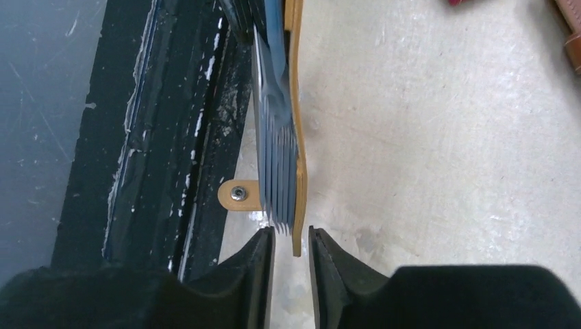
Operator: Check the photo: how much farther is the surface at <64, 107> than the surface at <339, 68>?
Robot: That's about 1.9 inches.
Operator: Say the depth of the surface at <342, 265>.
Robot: Approximately 3.5 inches.
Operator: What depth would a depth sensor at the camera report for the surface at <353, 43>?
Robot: Somewhere near 8.3 inches.
